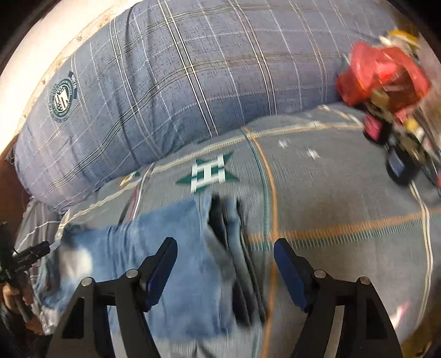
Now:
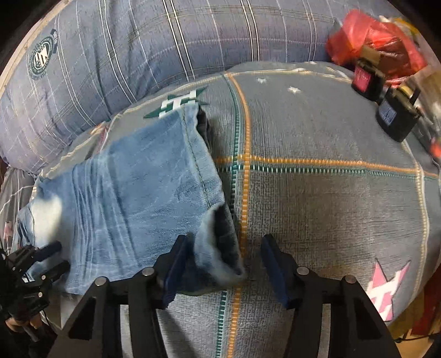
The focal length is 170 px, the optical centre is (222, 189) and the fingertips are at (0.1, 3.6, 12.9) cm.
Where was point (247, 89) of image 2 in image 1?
[271, 157]
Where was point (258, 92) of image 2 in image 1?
[281, 160]
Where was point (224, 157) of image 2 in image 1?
[255, 236]
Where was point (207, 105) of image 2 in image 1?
[235, 178]
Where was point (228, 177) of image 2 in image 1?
[259, 255]
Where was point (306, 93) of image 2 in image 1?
[323, 153]
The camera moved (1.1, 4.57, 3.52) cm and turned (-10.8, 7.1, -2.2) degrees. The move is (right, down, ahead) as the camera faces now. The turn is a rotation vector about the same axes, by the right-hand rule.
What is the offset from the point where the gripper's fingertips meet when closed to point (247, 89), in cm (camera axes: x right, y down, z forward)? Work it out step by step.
Same point in image 1: (271, 157)
Lens distortion: too large to triangulate
Depth by eye ≈ 20.3 cm
Right of the camera ≈ 3.5 cm
Down from the camera ≈ -13.8 cm
From the fingertips = (right, down, depth) − fingertips = (3.5, -13.8, 20.3) − (0.1, 3.6, 12.9) = (3.4, -17.4, 7.4) cm
If I closed now, would that point be between the fingertips? no
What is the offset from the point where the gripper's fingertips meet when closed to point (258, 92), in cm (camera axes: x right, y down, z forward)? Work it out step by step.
Same point in image 1: (281, 160)
Lens distortion: too large to triangulate
Depth by eye ≈ 19.5 cm
Right of the camera ≈ 4.7 cm
Down from the camera ≈ -12.9 cm
From the fingertips = (right, down, depth) − fingertips = (4.7, -12.9, 19.5) − (0.1, 3.6, 12.9) = (4.6, -16.5, 6.6) cm
If I closed now, would that point be between the fingertips? no
